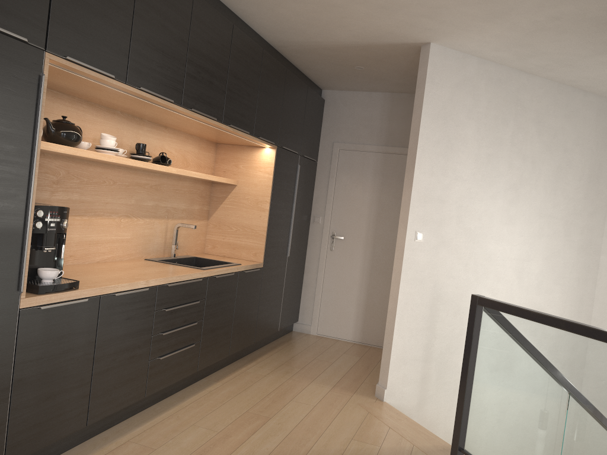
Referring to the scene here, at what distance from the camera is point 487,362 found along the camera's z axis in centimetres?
289

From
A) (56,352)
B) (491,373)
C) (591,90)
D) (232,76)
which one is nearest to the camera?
(56,352)

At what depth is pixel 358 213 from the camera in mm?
5662

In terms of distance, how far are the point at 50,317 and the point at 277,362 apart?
2533 mm

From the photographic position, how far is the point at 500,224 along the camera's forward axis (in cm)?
432

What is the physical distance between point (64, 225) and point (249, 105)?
75.4 inches

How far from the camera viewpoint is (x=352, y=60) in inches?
179

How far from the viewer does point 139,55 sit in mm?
2753

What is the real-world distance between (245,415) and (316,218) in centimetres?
279

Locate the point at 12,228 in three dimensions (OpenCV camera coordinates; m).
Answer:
(-1.19, 0.01, 2.15)

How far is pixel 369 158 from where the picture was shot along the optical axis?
5627 mm

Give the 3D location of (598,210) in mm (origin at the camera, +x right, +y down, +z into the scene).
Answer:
(2720, -161, 4849)

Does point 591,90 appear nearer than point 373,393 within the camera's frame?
No

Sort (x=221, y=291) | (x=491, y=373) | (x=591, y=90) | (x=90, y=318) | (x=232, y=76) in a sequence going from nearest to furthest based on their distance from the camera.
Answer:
(x=90, y=318), (x=491, y=373), (x=232, y=76), (x=221, y=291), (x=591, y=90)

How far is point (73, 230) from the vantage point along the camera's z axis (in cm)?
328

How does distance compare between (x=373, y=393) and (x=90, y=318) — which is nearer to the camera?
(x=90, y=318)

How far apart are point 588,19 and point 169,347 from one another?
3277mm

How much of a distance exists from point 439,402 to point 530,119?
8.00 ft

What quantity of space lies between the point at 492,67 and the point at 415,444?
2870 millimetres

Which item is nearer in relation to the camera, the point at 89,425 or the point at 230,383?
the point at 89,425

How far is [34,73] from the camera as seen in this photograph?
7.06ft

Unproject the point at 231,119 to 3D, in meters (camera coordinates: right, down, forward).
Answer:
(-0.52, -0.78, 3.80)

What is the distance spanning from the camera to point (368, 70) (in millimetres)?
4821
